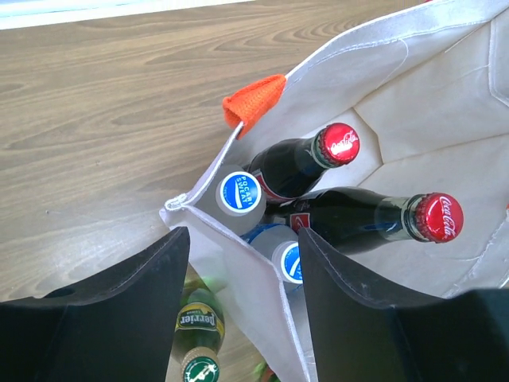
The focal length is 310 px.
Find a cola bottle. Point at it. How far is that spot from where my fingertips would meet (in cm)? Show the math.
Where the fingertips would meet: at (243, 234), depth ≈ 14.9 cm
Cola bottle: at (289, 169), depth ≈ 25.9 cm
Forward = object depth − fingertip depth = 25.9 − 14.9 = 11.0 cm
Right of the fingertips ≈ 3.3 cm
Down from the fingertips ≈ -4.0 cm
Distance = √(forward² + right² + down²) = √(11.0² + 3.3² + (-4.0)²) = 12.2 cm
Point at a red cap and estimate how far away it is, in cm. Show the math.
Location: (439, 214)
Edges: (439, 193), (439, 242)
Size in pixels = 242 − 193 = 49 px
Actual size ≈ 2.6 cm
Depth = focal length × actual size / size in pixels = 310 × 2.6 / 49 = 16.4 cm
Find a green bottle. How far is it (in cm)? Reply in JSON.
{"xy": [199, 336], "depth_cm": 26.0}
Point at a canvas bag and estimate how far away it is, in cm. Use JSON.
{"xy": [416, 77], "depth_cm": 35.1}
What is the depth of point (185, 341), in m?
0.257
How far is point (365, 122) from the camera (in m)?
0.474
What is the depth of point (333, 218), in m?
0.243
